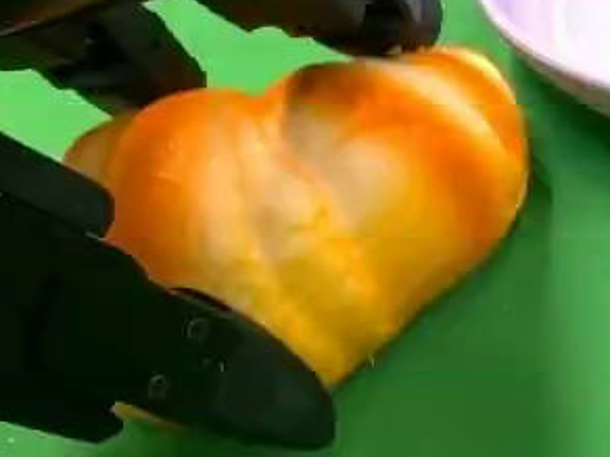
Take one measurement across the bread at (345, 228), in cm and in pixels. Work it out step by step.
Actual size ≈ 5.0 cm
Edges: (270, 88), (401, 331)
Size in pixels = √((401 - 270)² + (331 - 88)²) = 276 px
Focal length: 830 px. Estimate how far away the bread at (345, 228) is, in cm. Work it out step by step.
Depth = focal length · actual size / size in pixels = 830 · 5.0 / 276 = 15.0 cm
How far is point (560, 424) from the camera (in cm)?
12.8
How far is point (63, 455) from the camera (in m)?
0.163
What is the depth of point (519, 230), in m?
0.164
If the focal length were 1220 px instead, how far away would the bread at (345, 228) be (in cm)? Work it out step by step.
Depth = focal length · actual size / size in pixels = 1220 · 5.0 / 276 = 22.1 cm
